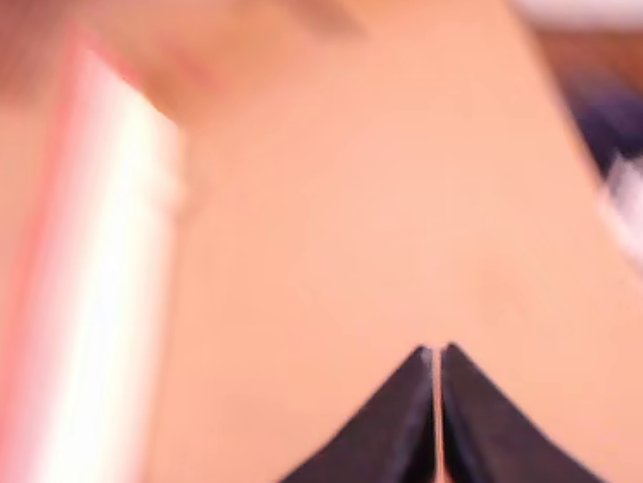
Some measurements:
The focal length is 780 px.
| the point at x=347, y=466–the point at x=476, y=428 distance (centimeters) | 1.8 |
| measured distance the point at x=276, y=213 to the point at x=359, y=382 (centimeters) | 11.1 |
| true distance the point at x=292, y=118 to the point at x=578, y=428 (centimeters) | 23.7 |
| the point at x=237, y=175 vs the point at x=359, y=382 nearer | point at x=359, y=382 |
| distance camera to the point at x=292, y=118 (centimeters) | 39.9 |
